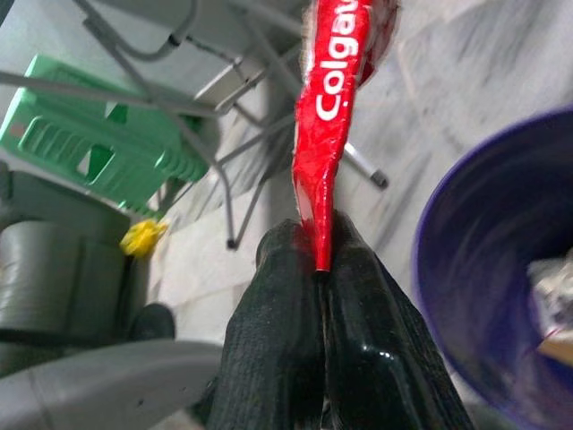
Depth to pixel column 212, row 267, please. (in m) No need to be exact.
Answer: 1.13 meters.
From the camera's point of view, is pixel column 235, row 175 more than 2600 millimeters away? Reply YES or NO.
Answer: NO.
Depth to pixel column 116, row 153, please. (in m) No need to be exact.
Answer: 1.22 meters.
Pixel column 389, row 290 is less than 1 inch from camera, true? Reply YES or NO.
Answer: NO.
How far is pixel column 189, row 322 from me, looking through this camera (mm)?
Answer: 1117 millimeters.
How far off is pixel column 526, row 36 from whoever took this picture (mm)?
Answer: 706 millimeters.
